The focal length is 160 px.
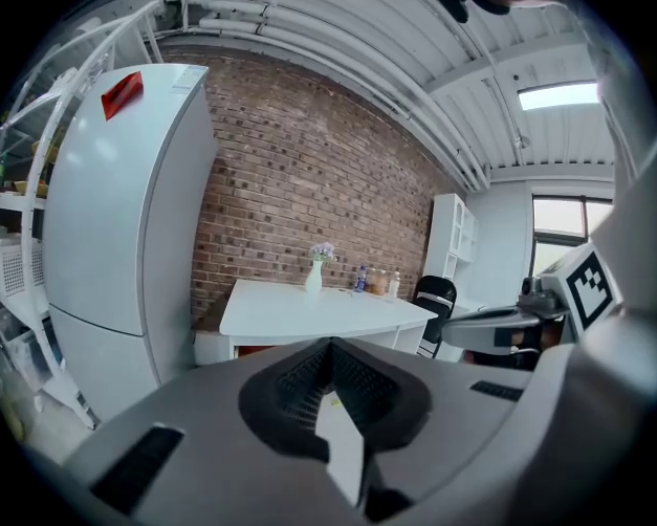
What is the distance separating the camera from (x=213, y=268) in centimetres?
83.8

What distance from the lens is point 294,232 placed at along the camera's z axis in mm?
1028

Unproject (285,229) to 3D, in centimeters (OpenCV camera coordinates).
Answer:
(-27.9, -21.4, 99.9)

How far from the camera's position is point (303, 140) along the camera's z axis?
3.083 feet

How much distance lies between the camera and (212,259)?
0.829m

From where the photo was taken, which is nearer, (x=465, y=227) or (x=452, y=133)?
(x=452, y=133)

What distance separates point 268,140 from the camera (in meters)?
0.849

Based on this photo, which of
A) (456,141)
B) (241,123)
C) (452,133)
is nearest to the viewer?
(241,123)

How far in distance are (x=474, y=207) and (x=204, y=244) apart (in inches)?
138.94

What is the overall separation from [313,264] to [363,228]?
561mm

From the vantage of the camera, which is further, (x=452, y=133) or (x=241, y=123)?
(x=452, y=133)

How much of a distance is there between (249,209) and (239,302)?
1.896 feet

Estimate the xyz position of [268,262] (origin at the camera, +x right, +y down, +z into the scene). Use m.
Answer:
(-0.383, -0.003, 0.982)

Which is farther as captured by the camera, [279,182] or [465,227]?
[465,227]

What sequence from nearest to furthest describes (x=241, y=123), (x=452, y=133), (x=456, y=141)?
(x=241, y=123), (x=452, y=133), (x=456, y=141)

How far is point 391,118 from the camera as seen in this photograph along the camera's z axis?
4.050ft

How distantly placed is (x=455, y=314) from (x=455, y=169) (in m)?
1.953

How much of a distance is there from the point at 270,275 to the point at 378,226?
37.84 inches

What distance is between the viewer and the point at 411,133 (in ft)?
4.522

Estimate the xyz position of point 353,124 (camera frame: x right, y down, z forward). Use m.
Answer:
(0.209, -1.174, 1.073)

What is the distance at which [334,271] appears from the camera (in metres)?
1.206

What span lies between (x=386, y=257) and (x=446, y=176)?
5.575 ft

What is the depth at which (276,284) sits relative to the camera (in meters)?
0.987
